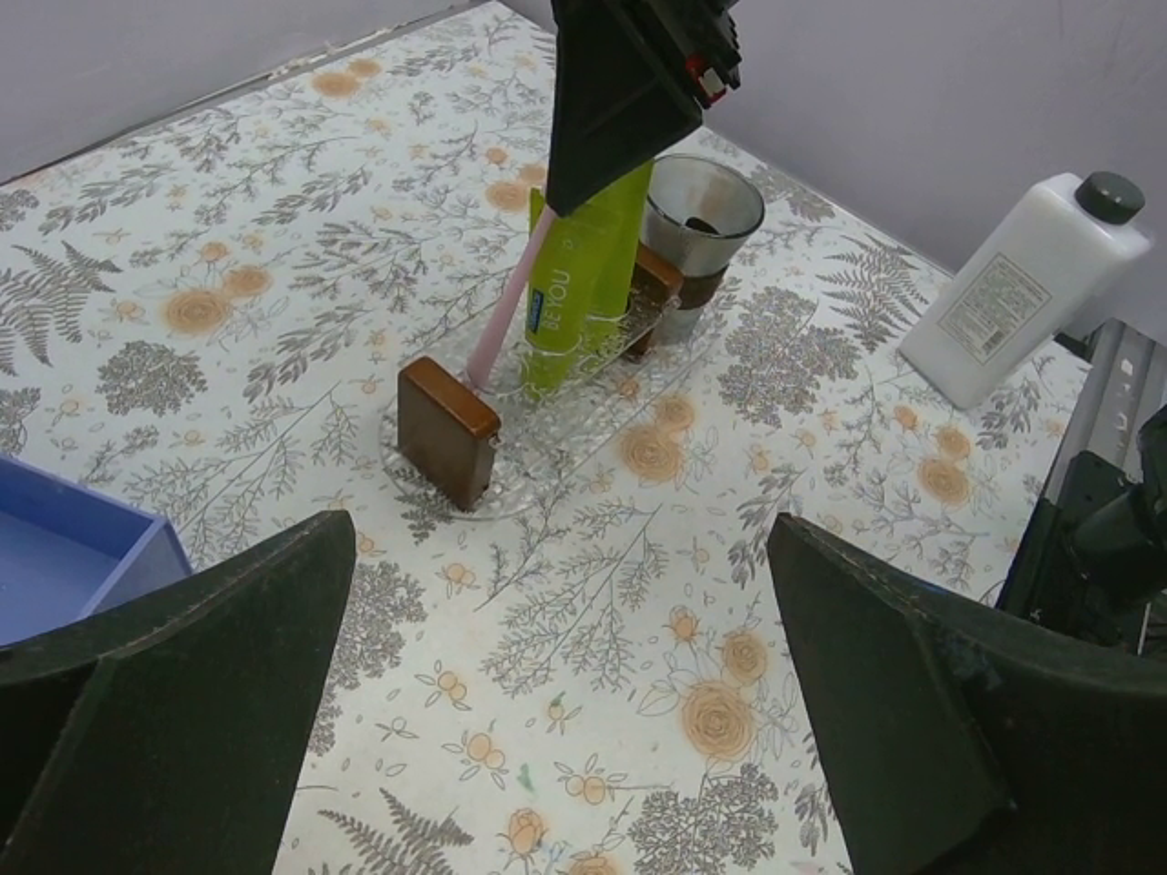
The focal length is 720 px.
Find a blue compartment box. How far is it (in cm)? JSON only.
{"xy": [82, 555], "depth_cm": 36.5}
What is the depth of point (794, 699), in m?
0.40
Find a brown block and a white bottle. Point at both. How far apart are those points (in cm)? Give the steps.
Brown block: at (447, 427), depth: about 37.4 cm
White bottle: at (1063, 245), depth: about 44.8 cm
Difference in the image plane: about 39.5 cm
Depth difference = 44.8 - 37.4 = 7.4 cm
Straight-line distance = sqrt(difference in the image plane^2 + depth difference^2) = sqrt(39.5^2 + 7.4^2) = 40.2 cm
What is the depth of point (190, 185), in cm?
53.4
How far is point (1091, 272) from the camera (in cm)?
44.2
